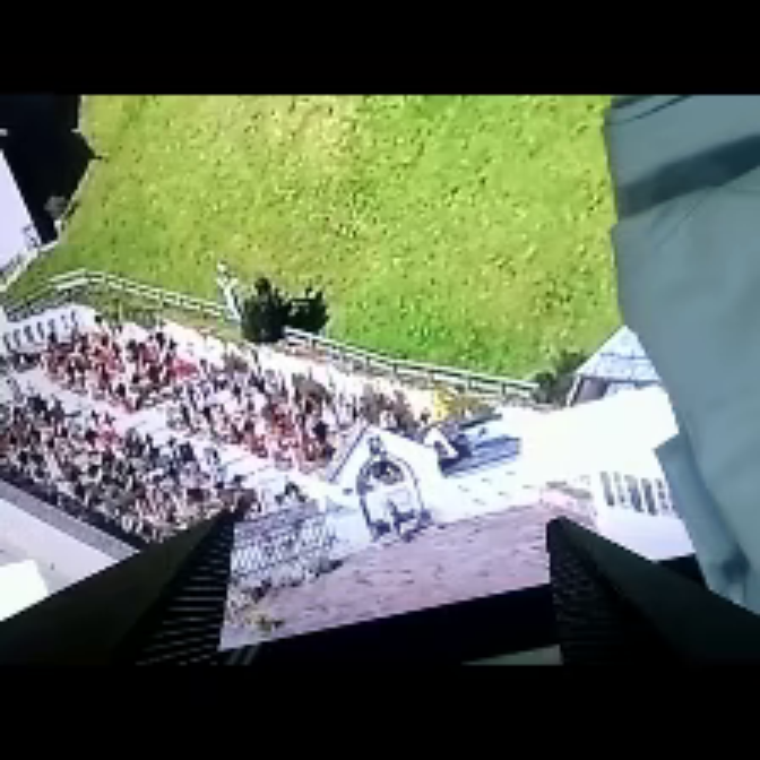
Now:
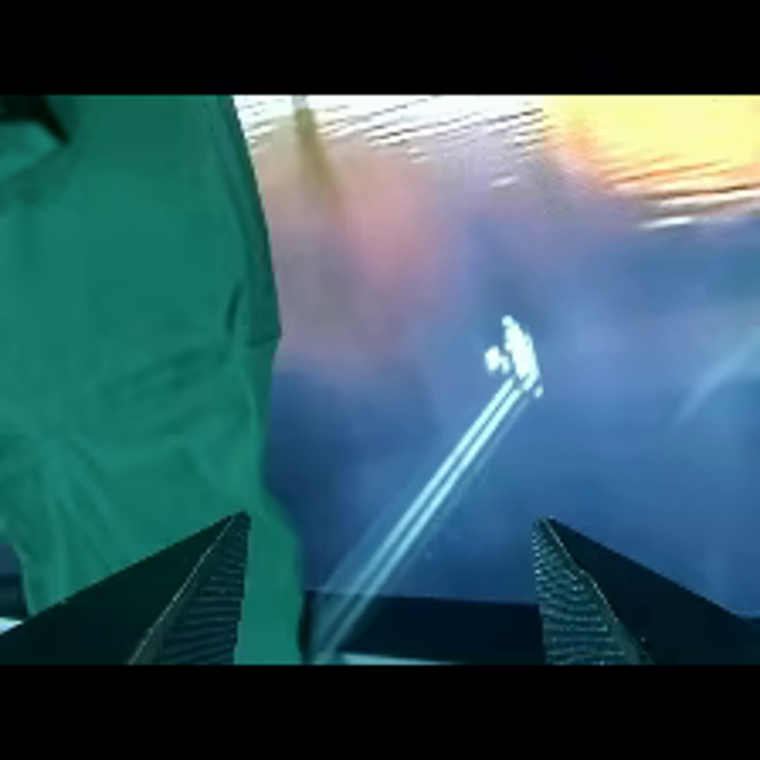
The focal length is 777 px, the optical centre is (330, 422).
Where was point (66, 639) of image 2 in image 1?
on the gripper
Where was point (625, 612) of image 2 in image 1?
on the gripper
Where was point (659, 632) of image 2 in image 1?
on the gripper
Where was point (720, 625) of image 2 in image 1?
on the gripper
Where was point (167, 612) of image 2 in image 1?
on the gripper
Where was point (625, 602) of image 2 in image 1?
on the gripper
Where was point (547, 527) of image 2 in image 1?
on the gripper
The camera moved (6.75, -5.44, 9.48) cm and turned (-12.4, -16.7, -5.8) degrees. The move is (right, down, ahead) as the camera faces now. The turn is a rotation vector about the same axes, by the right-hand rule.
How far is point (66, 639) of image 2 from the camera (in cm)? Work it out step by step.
Same point in image 1: it moves with the camera, so can't triangulate
Estimated depth ≈ 10.4 cm
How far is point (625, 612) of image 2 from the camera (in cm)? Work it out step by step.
Same point in image 1: it moves with the camera, so can't triangulate
Estimated depth ≈ 12.0 cm
